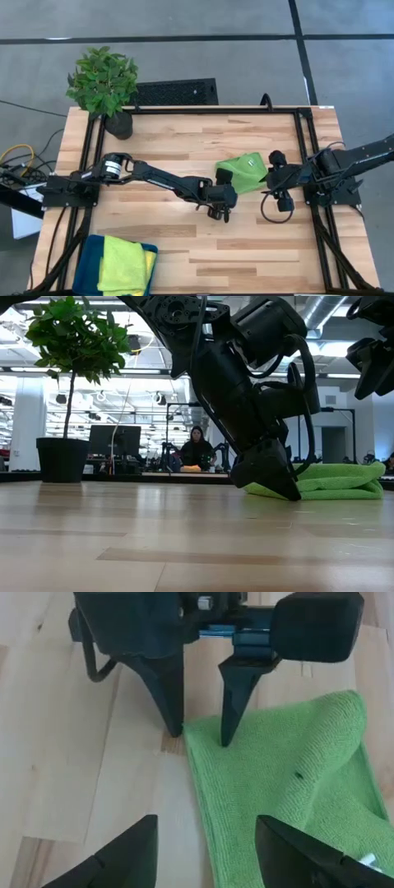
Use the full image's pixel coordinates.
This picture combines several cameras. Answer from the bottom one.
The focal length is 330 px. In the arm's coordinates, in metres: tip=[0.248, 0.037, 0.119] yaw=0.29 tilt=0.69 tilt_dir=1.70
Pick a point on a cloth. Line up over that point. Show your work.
Cloth: pixel (294, 798)
Going straight down, the gripper lands at: (166, 854)
Error right in the image ≈ 0.093 m
Error up in the image ≈ 0.040 m
Image right, in the arm's axes = (cos(yaw), sin(yaw)) = (cos(0.29), sin(0.29)) = (0.958, 0.286)
Image up, in the arm's axes = (-sin(yaw), cos(yaw)) = (-0.286, 0.958)
Move = error right × image right + error up × image up = 0.093 × (0.958, 0.286) + 0.040 × (-0.286, 0.958) = (0.078, 0.065) m
Goal = tip + move = (0.248, 0.037) + (0.078, 0.065) = (0.326, 0.102) m
Distance to move = √(0.078² + 0.065²) = 0.102 m
Lined up before moving (within 0.02 m)? 0.102 ≥ 0.02, so no
